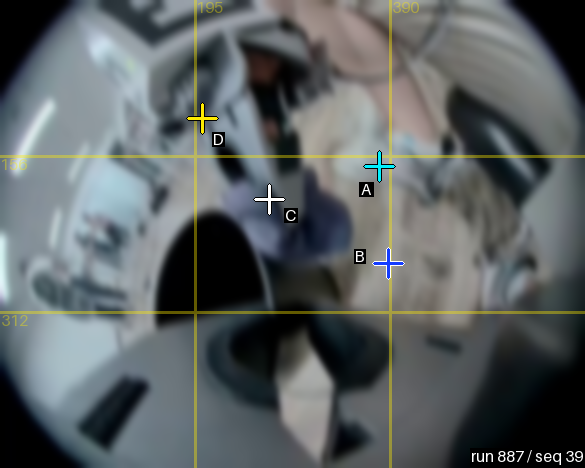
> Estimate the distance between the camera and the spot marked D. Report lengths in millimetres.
~69 mm
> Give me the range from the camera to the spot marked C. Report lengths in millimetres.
~84 mm
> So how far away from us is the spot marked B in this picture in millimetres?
~258 mm
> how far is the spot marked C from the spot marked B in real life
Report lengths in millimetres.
~290 mm
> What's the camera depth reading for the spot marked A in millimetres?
~280 mm
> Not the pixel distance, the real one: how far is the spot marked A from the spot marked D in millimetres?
~353 mm
